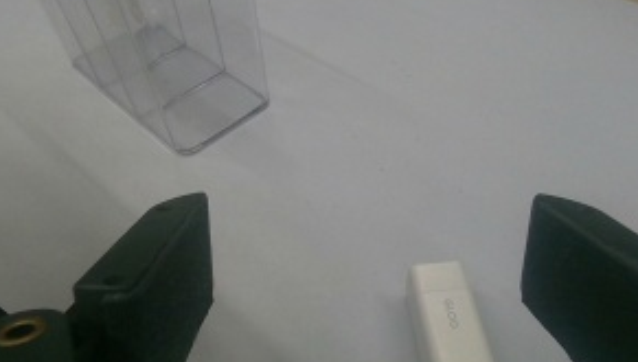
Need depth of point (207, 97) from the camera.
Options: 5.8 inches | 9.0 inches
9.0 inches
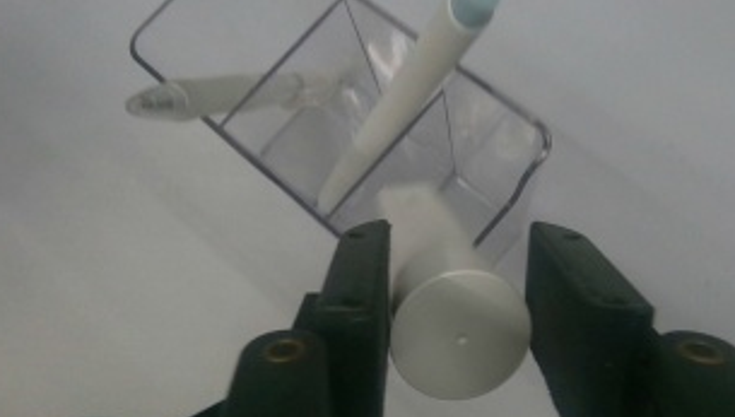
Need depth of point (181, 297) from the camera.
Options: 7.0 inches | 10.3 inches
10.3 inches
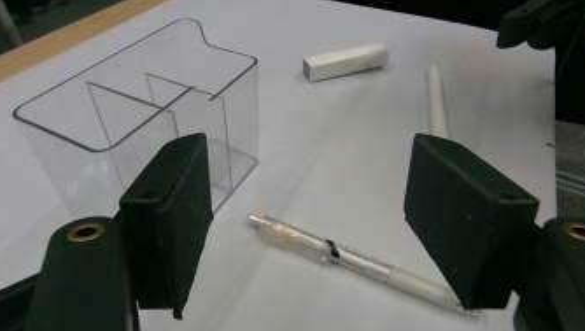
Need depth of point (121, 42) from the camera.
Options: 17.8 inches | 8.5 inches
17.8 inches
